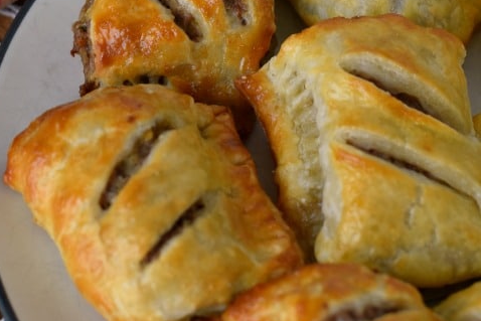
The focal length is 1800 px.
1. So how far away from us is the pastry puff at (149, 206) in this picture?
47.1 cm
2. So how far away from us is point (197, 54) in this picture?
51.7 cm
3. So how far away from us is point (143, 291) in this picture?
46.5 cm
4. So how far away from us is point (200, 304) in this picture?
46.5 cm
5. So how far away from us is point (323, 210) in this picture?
48.6 cm
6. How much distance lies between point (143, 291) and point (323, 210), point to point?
5.6 cm
